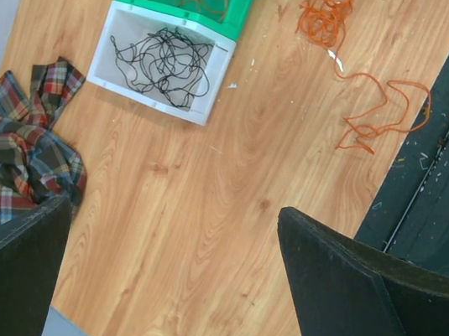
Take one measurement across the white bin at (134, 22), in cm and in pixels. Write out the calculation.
Physical size ≈ 18.5 cm
Opposite edges: (101, 37), (221, 83)
Size in pixels = √((221 − 101)² + (83 − 37)²) = 129 px
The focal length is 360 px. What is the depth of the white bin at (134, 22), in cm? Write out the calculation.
Distance = focal length × physical size ÷ size in pixels = 360 × 18.5 ÷ 129 = 51.6 cm
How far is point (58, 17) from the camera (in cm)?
66.0
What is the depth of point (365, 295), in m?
0.078
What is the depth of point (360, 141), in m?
0.444
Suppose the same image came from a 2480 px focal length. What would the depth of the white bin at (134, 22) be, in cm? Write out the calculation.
Distance = focal length × physical size ÷ size in pixels = 2480 × 18.5 ÷ 129 = 355.7 cm
